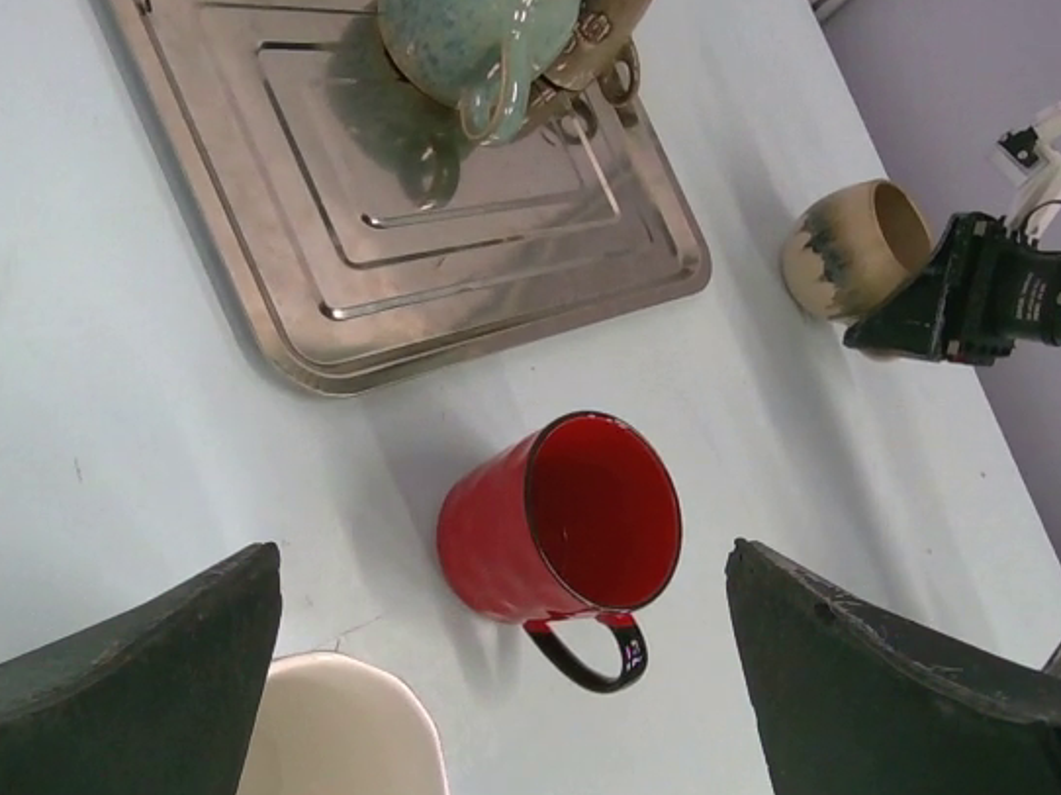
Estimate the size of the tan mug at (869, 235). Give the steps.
Actual size ≈ 11.1 cm
Edge pixels: (795, 300), (910, 200)
Size in the image = √((910 − 795)² + (300 − 200)²) = 152 px
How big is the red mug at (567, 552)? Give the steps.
Actual size ≈ 10.2 cm
Edge pixels: (517, 624), (645, 443)
Size in the image = √((645 − 517)² + (624 − 443)²) = 222 px
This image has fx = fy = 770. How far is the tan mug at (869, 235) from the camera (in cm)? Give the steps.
Depth = focal length × actual size ÷ size in the image = 770 × 11.1 ÷ 152 = 56.2 cm
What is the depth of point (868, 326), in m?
0.575
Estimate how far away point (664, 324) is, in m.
0.519
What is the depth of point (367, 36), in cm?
43.7
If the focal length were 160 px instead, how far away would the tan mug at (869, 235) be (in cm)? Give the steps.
Depth = focal length × actual size ÷ size in the image = 160 × 11.1 ÷ 152 = 11.7 cm
